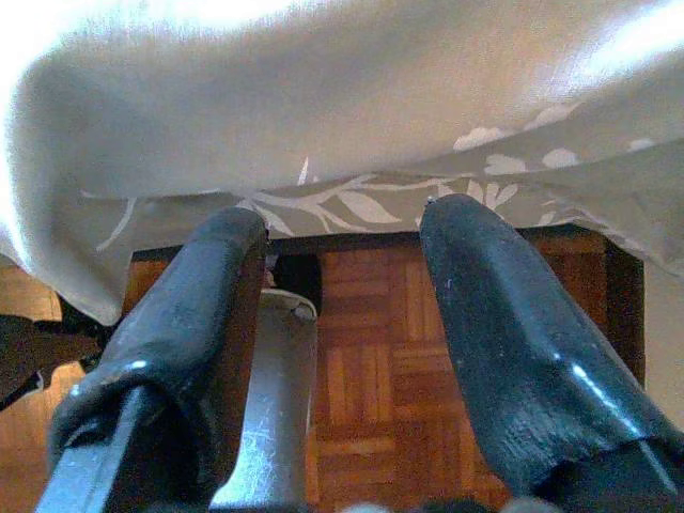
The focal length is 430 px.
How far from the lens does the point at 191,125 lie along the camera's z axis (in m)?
0.148

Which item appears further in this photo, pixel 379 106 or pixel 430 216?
pixel 379 106

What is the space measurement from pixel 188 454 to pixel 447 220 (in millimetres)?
62

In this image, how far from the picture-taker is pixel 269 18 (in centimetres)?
10.9

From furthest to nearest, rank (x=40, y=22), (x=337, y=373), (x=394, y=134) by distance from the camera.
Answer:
(x=337, y=373) > (x=394, y=134) > (x=40, y=22)

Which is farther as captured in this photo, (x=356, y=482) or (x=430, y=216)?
(x=356, y=482)

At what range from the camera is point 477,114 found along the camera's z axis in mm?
144

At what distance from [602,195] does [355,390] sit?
0.563 m

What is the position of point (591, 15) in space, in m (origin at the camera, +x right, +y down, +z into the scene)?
(0.069, -0.064, 0.117)

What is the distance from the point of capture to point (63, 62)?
0.405 feet

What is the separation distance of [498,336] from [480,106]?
101 mm

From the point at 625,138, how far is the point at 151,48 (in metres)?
0.164

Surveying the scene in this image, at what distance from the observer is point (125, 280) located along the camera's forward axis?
0.717 ft

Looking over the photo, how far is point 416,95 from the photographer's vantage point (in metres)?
0.138

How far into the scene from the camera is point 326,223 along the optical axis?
0.848 feet

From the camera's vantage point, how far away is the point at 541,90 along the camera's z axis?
13.4 centimetres

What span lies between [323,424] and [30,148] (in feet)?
2.201

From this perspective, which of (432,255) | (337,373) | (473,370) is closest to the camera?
(473,370)

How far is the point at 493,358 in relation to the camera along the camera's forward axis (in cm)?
6.5

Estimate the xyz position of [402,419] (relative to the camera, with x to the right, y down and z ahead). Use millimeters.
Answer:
(108, 285, 736)

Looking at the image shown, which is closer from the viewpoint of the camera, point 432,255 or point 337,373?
point 432,255

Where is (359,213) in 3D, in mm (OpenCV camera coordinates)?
(12, -23, 254)

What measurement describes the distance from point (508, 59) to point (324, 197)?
135 mm
